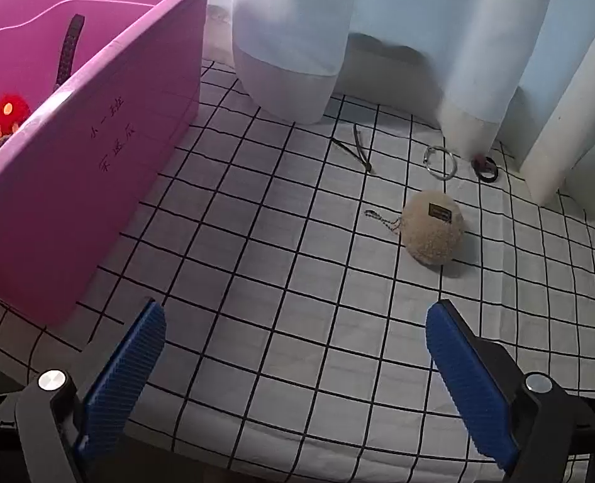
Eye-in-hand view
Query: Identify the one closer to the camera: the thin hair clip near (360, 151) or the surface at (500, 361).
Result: Looks like the surface at (500, 361).
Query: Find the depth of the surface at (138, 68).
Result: About 23.9 centimeters from the camera.
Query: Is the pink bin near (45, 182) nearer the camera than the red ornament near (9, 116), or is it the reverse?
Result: The pink bin, it seems.
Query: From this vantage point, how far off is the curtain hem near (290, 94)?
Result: Somewhere near 41.2 centimeters.
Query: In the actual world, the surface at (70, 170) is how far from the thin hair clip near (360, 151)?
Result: Around 31.3 centimeters, point to point.
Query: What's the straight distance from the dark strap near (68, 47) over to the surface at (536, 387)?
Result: It's about 44.9 centimeters.
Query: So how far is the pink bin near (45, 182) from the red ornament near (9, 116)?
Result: Around 22.8 centimeters, point to point.
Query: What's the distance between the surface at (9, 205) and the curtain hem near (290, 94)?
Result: The distance is about 32.4 centimeters.
